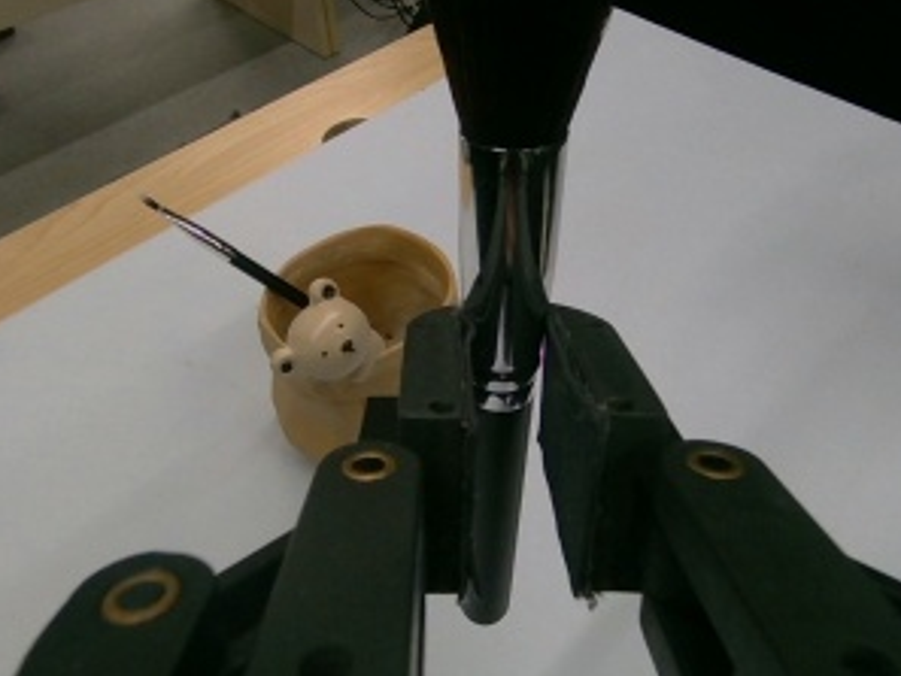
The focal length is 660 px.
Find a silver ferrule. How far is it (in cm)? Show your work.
Position in the image: (511, 177)
Endpoints: (462, 274), (550, 274)
Size in the image = 550 - 462 = 88 px
Physical size ~ 1.1 cm
Distance from the camera = focal length * physical size / size in the image = 660 * 1.1 / 88 = 8.3 cm
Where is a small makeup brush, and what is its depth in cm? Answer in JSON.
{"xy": [286, 295], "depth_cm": 25.4}
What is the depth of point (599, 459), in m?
0.075
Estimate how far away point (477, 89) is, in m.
0.074
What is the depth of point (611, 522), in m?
0.078
